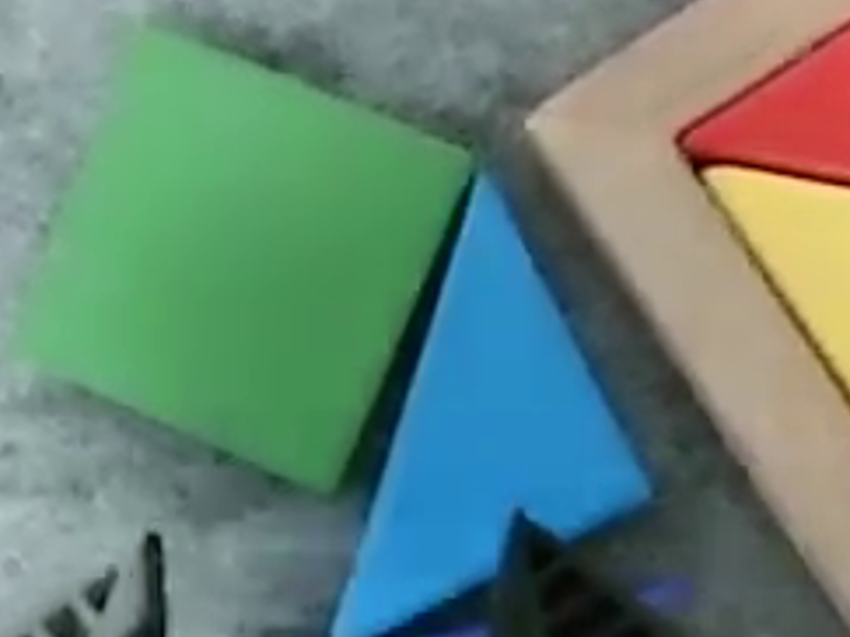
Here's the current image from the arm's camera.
- Would tapping the green square at 253,222 from the left move it closer to the middle of the image? Return JSON.
- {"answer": "yes"}
- For someone standing behind the camera and facing the same way, is the green square at 253,222 to their right or left of the blue triangle at 508,425? Return JSON.
- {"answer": "left"}
